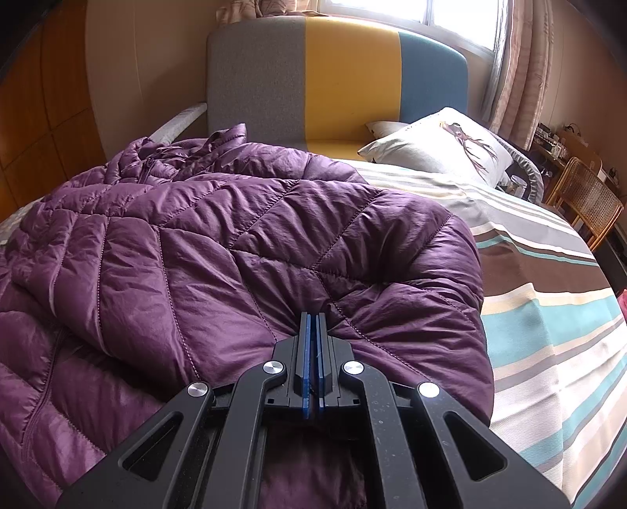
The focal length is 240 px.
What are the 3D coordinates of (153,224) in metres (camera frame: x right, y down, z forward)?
(-0.098, -0.022, 0.123)

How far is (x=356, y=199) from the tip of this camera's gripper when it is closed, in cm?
7.9

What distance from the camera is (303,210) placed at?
138 mm

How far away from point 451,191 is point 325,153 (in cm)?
57.2

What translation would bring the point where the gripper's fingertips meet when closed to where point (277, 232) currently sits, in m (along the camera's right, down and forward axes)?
(-0.021, -0.052, 0.000)

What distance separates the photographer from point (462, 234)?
0.126 meters

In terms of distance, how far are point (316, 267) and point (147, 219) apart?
0.361ft

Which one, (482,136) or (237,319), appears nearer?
(237,319)

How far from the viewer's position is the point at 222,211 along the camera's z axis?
135 millimetres

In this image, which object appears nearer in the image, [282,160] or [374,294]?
[374,294]

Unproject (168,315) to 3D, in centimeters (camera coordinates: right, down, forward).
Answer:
(-6.4, 2.4, 9.1)

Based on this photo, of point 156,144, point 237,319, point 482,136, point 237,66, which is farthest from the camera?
point 237,66

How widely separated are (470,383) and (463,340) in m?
0.020

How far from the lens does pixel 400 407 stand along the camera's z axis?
0.063 meters

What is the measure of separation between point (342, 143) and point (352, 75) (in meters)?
0.280

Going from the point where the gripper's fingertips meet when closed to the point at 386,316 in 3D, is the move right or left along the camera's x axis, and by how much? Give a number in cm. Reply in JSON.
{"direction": "right", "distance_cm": 3.1}

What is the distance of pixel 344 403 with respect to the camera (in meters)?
0.065

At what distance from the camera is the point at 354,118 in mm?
784

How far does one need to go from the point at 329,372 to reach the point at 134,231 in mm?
130

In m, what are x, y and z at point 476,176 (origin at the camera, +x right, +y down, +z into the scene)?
(0.403, -0.209, 0.473)

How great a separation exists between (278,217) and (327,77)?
839 millimetres

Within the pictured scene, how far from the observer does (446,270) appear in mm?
108

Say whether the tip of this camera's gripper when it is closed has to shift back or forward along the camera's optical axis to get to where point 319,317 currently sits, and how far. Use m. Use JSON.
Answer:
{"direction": "back", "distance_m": 0.020}

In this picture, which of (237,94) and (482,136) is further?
(237,94)

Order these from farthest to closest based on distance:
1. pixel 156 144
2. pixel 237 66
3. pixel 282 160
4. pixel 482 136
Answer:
1. pixel 237 66
2. pixel 482 136
3. pixel 156 144
4. pixel 282 160

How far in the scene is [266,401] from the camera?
0.217 feet

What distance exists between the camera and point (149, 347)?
0.258ft
